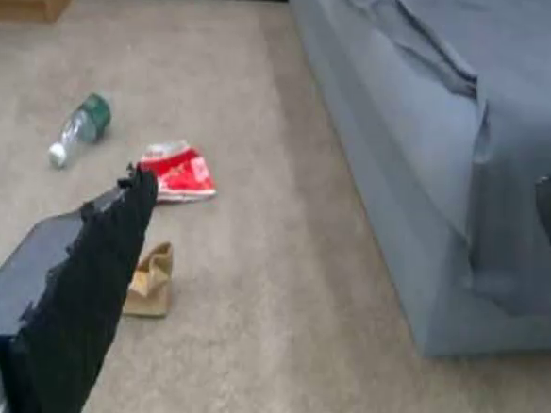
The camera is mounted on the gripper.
the point at column 213, row 355 z-depth	0.648 m
distance from camera to the bottle at pixel column 82, row 126	0.965 m
camera range to the point at column 533, row 353	0.670 m
depth reading for the point at column 324, row 106	1.220 m
d(the bottle at pixel column 82, row 126, the point at column 213, row 355)	0.523 m
camera depth of the point at column 239, row 93	1.230 m
closer to camera (the point at column 199, row 348 vs the point at column 275, row 205)	The point at column 199, row 348
distance from camera to the point at column 337, row 285	0.757 m
